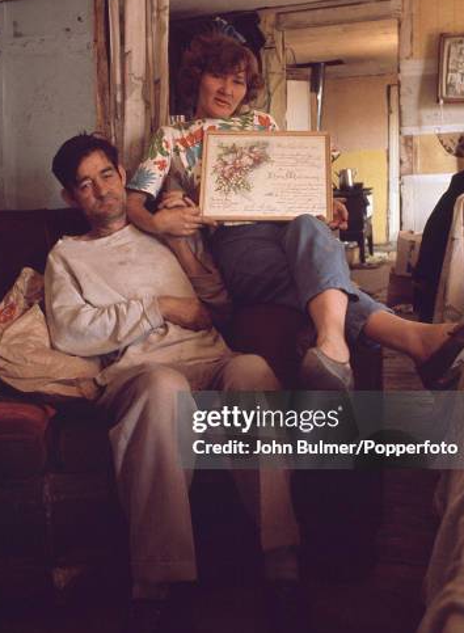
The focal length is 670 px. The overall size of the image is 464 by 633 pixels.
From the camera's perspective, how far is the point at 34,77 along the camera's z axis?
2654 mm

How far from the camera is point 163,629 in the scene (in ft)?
4.60

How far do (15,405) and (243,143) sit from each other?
3.63 feet

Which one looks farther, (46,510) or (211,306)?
(211,306)

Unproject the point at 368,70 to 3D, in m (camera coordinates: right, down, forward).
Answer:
(2.21, -3.98, 10.73)

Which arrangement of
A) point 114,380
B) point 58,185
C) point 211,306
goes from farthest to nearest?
point 58,185 > point 211,306 > point 114,380

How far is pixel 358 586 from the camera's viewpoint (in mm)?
1684

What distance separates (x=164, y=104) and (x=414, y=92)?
452cm

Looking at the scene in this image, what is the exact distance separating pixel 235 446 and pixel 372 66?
10.3 meters

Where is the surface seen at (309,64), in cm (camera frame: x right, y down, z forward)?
(119, -383, 1009)

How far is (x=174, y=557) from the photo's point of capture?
1.42 meters

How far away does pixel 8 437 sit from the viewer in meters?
1.58

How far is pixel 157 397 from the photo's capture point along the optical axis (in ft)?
5.00

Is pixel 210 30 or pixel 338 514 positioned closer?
pixel 338 514

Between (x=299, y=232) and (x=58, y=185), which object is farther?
(x=58, y=185)

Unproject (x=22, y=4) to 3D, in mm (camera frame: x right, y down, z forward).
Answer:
(-844, -1260, 2634)

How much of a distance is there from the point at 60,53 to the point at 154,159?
0.77 meters

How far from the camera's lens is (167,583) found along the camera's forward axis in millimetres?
1436

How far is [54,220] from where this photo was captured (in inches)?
89.2

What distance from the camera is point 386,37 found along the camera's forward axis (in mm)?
8566

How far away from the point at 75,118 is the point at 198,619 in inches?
75.4

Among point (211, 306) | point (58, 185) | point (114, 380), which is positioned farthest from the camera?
point (58, 185)

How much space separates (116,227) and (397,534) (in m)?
1.23
